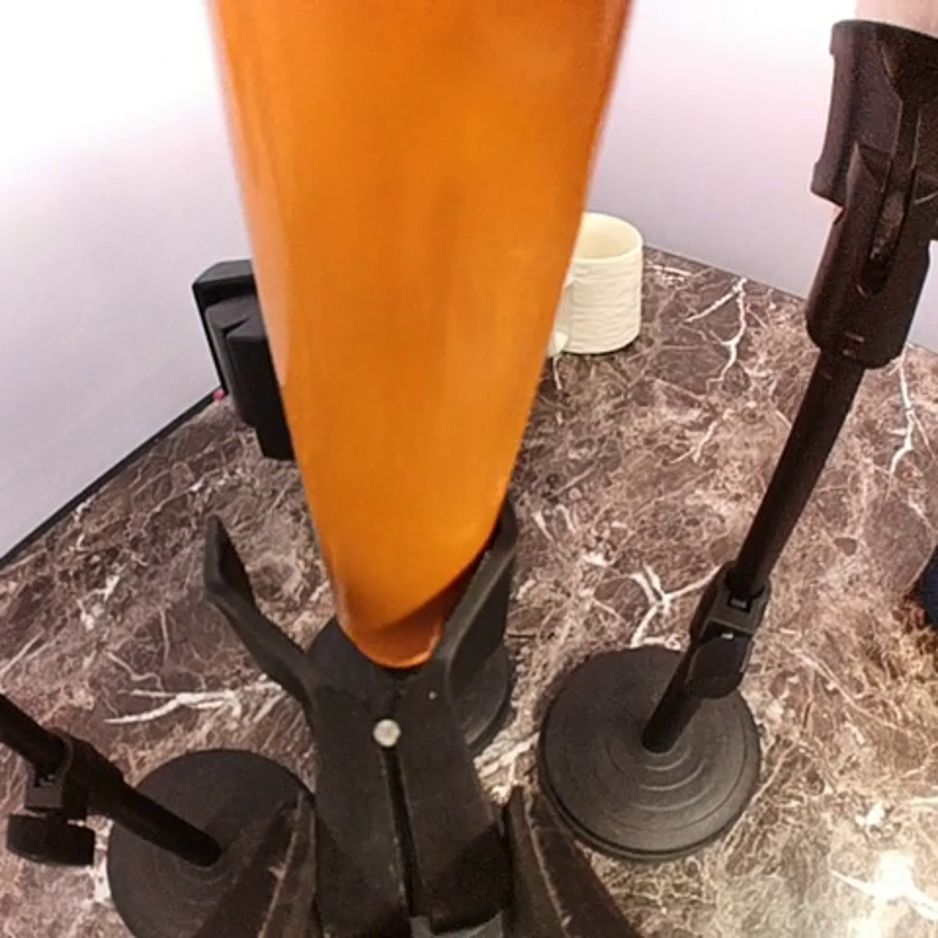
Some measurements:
Query: How far off is the stand at pixel (x=651, y=747) from the hand's fingertips?
Result: 225 mm
